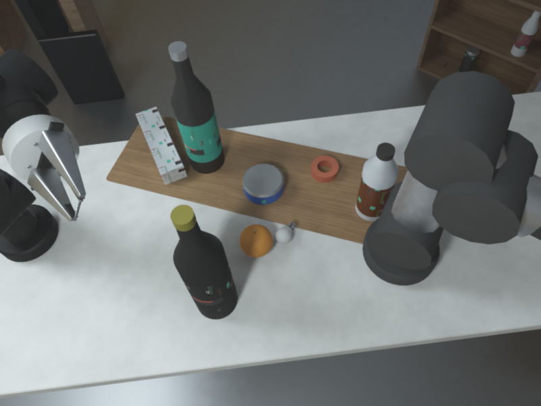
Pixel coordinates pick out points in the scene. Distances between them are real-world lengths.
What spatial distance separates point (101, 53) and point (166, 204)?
151.1cm

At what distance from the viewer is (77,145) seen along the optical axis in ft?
1.961

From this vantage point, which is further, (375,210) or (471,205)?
(375,210)

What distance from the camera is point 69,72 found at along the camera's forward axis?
221.8 centimetres

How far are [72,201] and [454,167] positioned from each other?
76.7 centimetres

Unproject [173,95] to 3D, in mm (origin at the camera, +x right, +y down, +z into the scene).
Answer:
(-175, -195, 819)

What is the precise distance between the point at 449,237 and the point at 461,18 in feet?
5.681

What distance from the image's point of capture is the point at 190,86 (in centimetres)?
79.5

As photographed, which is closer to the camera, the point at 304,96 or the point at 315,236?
the point at 315,236

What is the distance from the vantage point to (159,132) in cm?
99.7

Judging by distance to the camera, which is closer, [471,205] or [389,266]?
[471,205]

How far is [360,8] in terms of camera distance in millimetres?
2712

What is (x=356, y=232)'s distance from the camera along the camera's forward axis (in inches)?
34.82

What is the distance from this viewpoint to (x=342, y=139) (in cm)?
101.4

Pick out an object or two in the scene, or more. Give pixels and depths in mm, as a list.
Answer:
- box [161, 145]: 976 mm
- bottle [195, 114]: 826 mm

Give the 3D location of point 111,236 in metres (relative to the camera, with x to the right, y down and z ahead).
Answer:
(-0.319, 0.067, 0.910)

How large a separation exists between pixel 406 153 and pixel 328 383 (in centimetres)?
125.3

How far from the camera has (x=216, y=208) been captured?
0.933 meters
